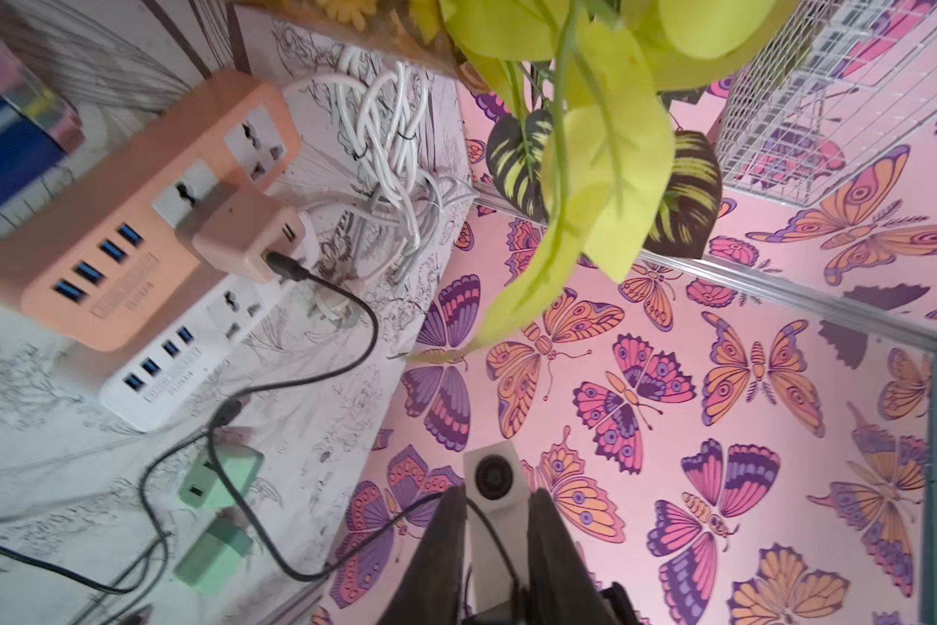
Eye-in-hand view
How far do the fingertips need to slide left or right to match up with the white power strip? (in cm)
My estimate is 19.3 centimetres to the left.
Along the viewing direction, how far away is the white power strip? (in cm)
The white power strip sits about 19.9 centimetres away.
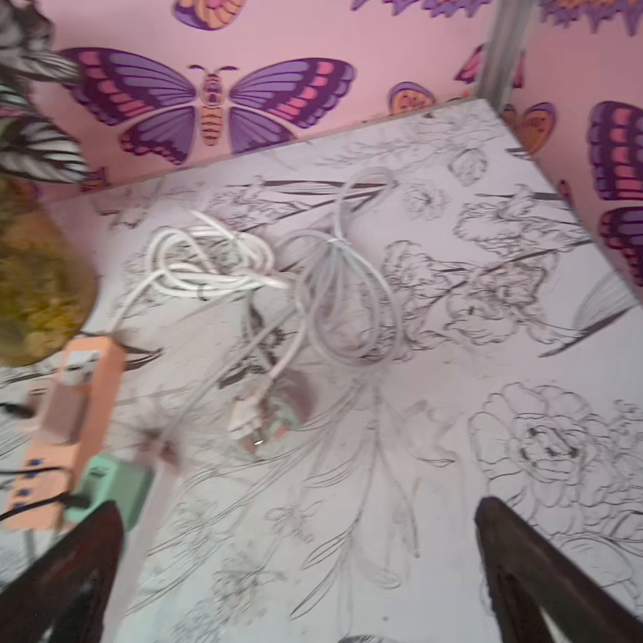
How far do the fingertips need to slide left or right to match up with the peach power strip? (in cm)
My estimate is 21.9 centimetres to the left.
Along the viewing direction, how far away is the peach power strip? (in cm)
The peach power strip sits about 29.7 centimetres away.
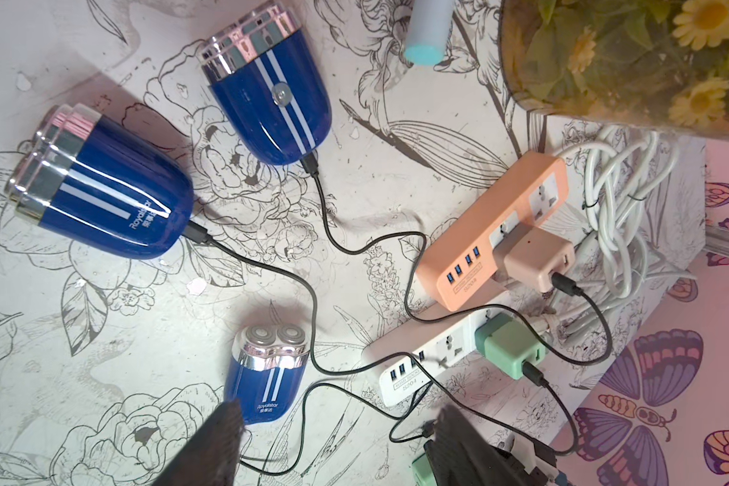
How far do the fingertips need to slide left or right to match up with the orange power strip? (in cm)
My estimate is 16.4 centimetres to the right.
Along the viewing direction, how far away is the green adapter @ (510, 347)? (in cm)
The green adapter @ (510, 347) sits about 29.8 centimetres away.
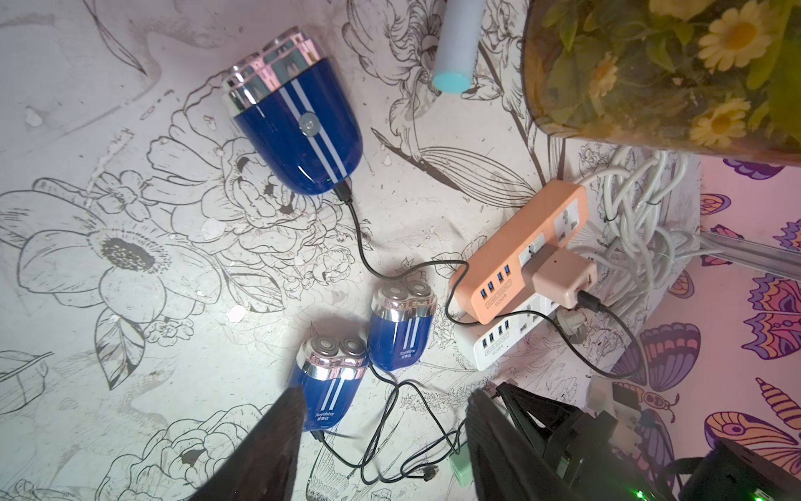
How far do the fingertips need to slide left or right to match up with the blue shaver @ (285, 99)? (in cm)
My estimate is 4.9 centimetres to the left.
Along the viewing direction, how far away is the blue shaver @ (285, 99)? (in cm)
The blue shaver @ (285, 99) sits about 13.4 centimetres away.
